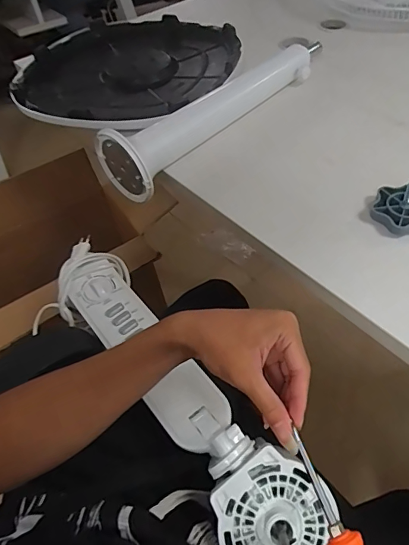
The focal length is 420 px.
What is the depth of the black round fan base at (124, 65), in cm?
77.7
